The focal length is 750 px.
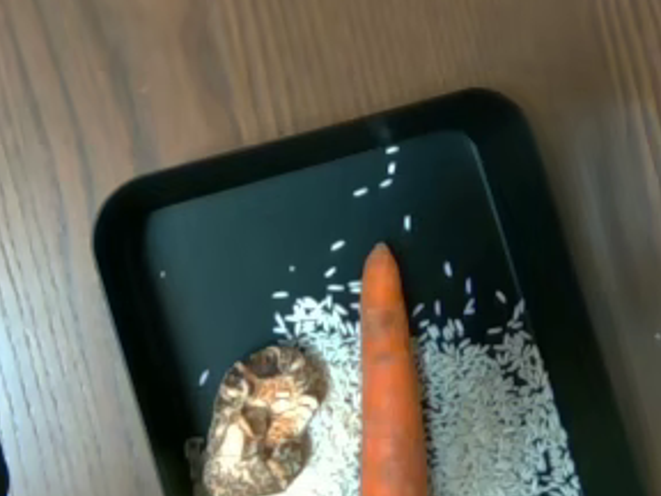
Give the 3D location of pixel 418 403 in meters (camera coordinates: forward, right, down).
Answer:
(0.326, 0.038, 0.066)

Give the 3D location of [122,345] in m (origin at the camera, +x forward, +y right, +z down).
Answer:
(0.297, -0.080, 0.037)

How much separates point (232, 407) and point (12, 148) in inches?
5.55

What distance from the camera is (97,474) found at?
0.315 meters

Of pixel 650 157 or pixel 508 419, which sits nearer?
pixel 508 419

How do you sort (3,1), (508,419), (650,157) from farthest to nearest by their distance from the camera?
(650,157) → (508,419) → (3,1)

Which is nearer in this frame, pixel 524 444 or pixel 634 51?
pixel 524 444

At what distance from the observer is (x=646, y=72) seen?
1.227ft

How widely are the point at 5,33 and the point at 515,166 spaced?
0.229 m

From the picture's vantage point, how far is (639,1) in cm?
37.5

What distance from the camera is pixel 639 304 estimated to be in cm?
36.7

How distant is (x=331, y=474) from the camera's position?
32.8 centimetres

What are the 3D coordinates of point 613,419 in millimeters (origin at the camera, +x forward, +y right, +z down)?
(334, 127, 76)

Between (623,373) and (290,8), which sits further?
(623,373)

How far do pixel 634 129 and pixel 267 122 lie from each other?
18.7 centimetres

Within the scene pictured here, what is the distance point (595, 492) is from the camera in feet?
1.154

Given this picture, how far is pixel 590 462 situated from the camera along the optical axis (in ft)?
1.147

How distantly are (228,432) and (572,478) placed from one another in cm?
16.6

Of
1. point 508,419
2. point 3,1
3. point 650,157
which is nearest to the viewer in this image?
point 3,1

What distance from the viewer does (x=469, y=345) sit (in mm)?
346

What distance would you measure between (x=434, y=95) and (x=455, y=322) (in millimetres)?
107

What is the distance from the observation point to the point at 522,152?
32.8cm

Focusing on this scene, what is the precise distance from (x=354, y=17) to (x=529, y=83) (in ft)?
0.304
